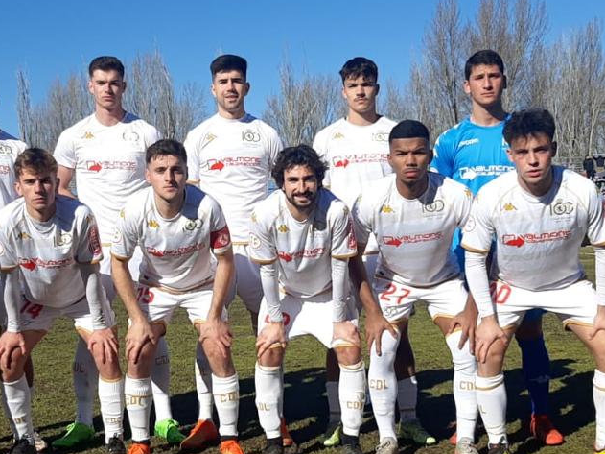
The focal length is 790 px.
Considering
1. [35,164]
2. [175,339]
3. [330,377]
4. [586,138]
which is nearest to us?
[35,164]

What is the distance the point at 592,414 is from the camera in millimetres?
6286

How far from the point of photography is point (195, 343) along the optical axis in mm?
9854

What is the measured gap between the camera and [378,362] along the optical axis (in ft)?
17.4

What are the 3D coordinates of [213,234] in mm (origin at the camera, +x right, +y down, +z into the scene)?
(-605, 52, 5324)

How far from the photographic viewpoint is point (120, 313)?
13487mm

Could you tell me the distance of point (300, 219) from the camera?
16.9 ft

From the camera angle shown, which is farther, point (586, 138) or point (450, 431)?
point (586, 138)

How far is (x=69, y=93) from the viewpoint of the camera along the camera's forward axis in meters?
51.6

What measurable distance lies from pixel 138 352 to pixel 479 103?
312cm

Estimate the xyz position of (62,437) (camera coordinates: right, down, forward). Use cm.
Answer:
(-178, 156, 562)

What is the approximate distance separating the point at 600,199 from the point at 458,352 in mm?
1278

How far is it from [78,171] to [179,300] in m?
1.56

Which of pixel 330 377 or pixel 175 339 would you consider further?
pixel 175 339

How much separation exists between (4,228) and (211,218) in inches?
54.3

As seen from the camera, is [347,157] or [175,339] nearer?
[347,157]

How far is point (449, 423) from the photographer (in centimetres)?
611

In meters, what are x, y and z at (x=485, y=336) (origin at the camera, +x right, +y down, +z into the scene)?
(1.11, 0.68, 5.01)

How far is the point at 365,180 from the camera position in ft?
20.5

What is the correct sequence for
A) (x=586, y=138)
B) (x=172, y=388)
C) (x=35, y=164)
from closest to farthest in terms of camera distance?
(x=35, y=164) < (x=172, y=388) < (x=586, y=138)

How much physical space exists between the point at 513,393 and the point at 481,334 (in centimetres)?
232

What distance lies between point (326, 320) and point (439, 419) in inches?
62.1

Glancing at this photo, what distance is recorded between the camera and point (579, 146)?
163 feet
